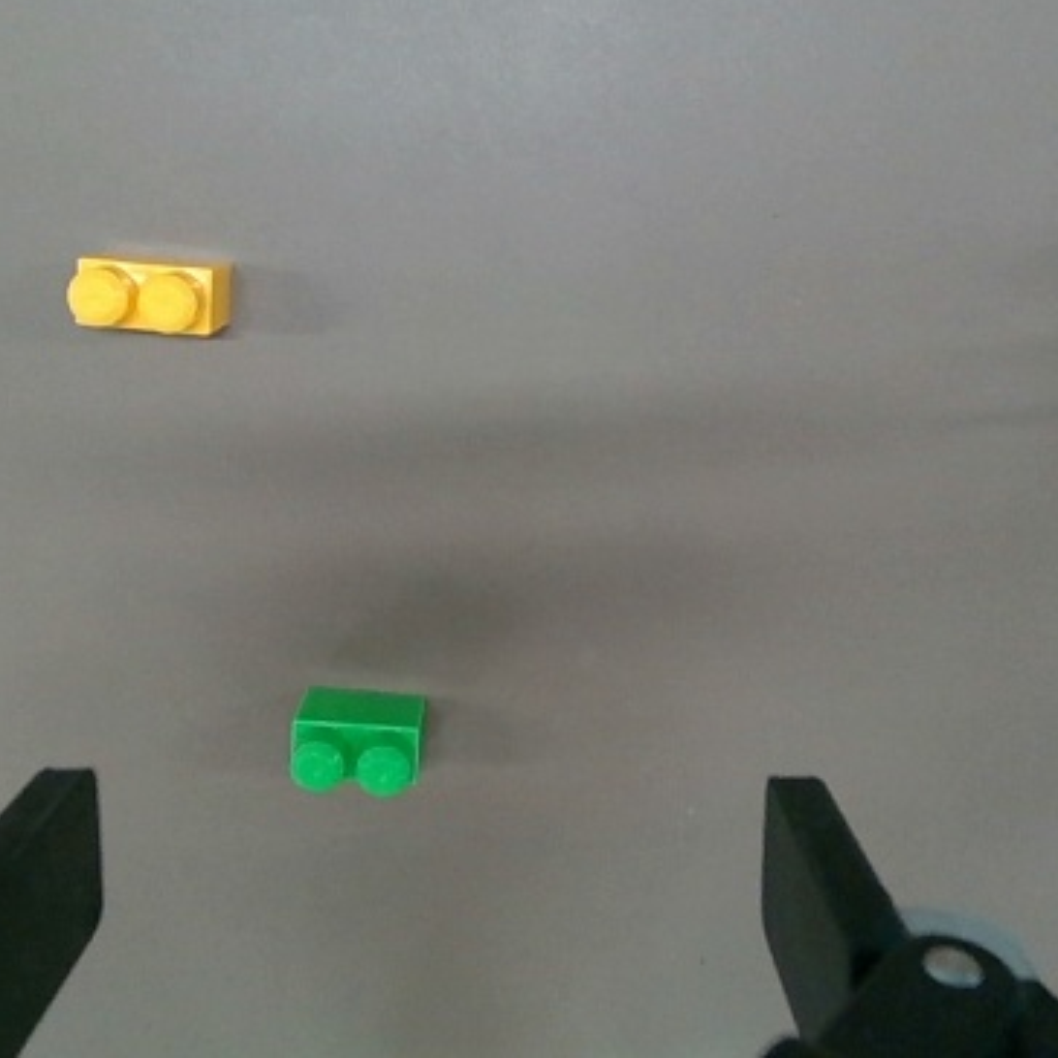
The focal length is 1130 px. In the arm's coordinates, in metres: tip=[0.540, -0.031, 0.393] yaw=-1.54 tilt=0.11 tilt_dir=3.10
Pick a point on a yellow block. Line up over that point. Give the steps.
Yellow block: at (129, 295)
Spot straight below the gripper: (494, 340)
Gap right in the picture ~ -0.163 m
Gap up in the picture ~ 0.032 m
Picture right, in the arm's axes = (cos(yaw), sin(yaw)) = (cos(-1.54), sin(-1.54)) = (0.031, -1.000)
Picture up, in the arm's axes = (-sin(yaw), cos(yaw)) = (1.000, 0.031)
Move = gap right * picture right + gap up * picture up = -0.163 * (0.031, -1.000) + 0.032 * (1.000, 0.031) = (0.027, 0.164) m
Goal = tip + move = (0.540, -0.031) + (0.027, 0.164) = (0.567, 0.133) m
Distance to move = sqrt(0.027**2 + 0.164**2) = 0.166 m
Lined up to begin with (within 0.02 m)? 0.166 >= 0.02, so no
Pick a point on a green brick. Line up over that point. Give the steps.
Green brick: at (361, 736)
Spot straight below the gripper: (494, 340)
Gap right in the picture ~ -0.069 m
Gap up in the picture ~ -0.192 m
Picture right, in the arm's axes = (cos(yaw), sin(yaw)) = (cos(-1.54), sin(-1.54)) = (0.031, -1.000)
Picture up, in the arm's axes = (-sin(yaw), cos(yaw)) = (1.000, 0.031)
Move = gap right * picture right + gap up * picture up = -0.069 * (0.031, -1.000) + (-0.192) * (1.000, 0.031) = (-0.194, 0.063) m
Goal = tip + move = (0.540, -0.031) + (-0.194, 0.063) = (0.346, 0.032) m
Distance to move = sqrt((-0.194)**2 + 0.063**2) = 0.204 m
Lined up to begin with (within 0.02 m)? 0.204 >= 0.02, so no
